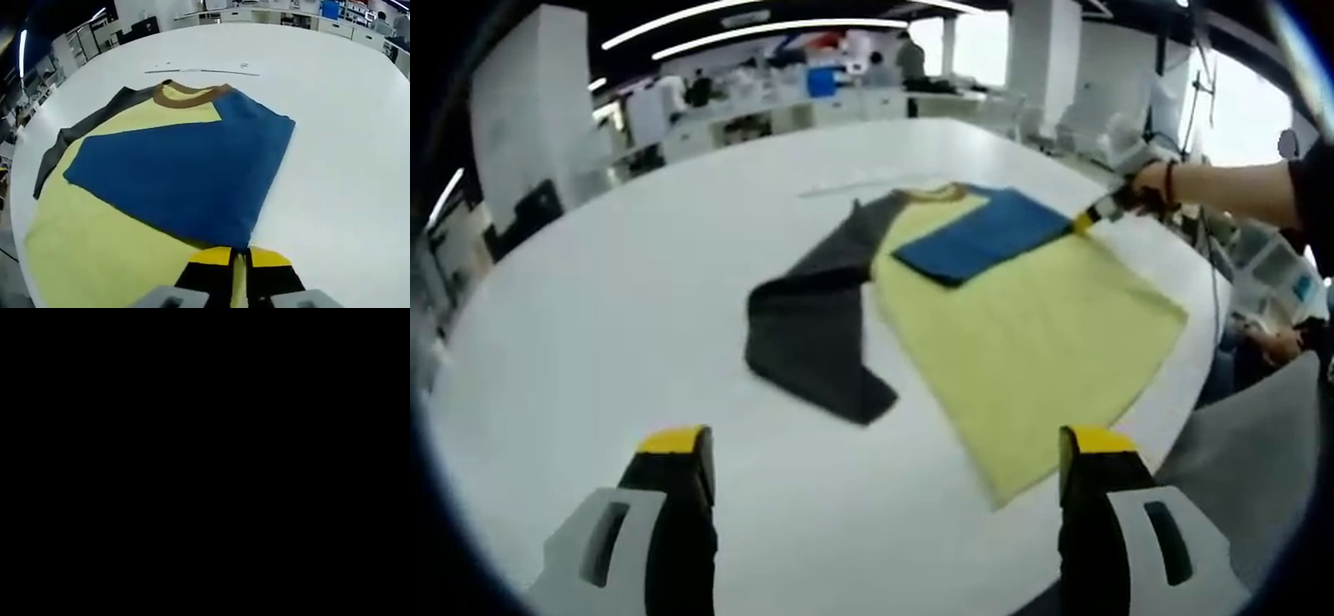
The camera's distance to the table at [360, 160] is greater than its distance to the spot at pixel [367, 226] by 4.0 cm.
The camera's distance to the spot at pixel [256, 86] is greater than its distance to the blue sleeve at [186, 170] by 8.5 cm.
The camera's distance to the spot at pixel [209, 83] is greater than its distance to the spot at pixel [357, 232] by 19.0 cm.
